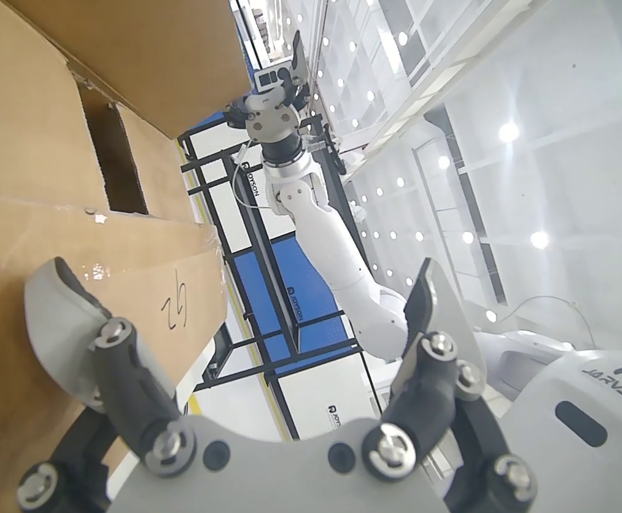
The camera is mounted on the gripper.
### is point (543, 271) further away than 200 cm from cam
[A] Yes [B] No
A

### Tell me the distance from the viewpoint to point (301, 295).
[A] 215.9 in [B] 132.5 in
B

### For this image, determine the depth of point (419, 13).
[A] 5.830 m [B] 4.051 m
B

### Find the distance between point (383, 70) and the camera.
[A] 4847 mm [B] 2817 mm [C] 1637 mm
A

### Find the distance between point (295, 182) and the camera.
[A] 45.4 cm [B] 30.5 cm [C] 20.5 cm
A

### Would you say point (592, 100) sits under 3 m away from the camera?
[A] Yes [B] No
B

